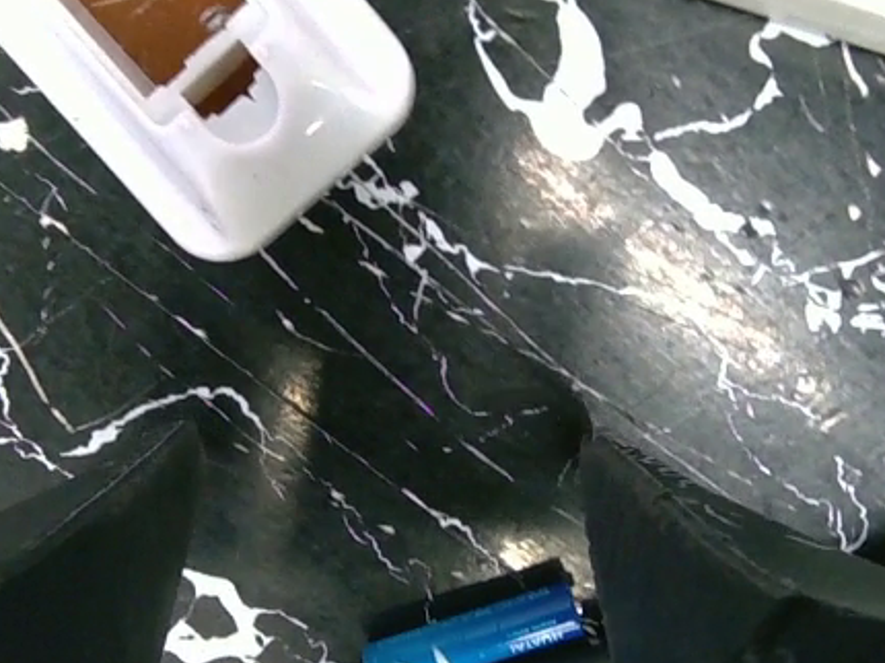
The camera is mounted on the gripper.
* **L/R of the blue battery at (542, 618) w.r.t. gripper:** Right
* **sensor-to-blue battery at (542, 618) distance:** 0.153 m
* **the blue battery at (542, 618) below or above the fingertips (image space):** Below
